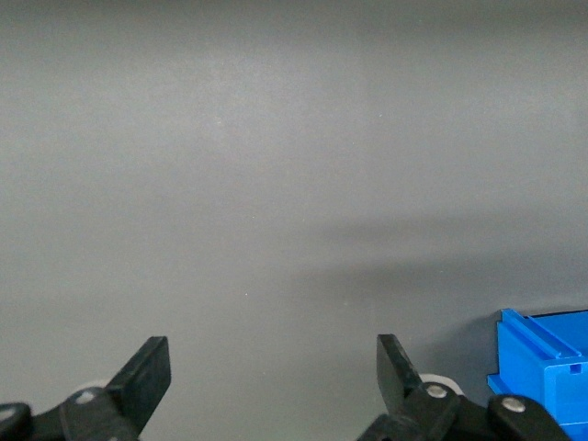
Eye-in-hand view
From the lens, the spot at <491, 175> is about 52.5 cm away.
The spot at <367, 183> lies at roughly 53.1 cm from the camera.
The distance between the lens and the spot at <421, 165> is 52.4 cm.
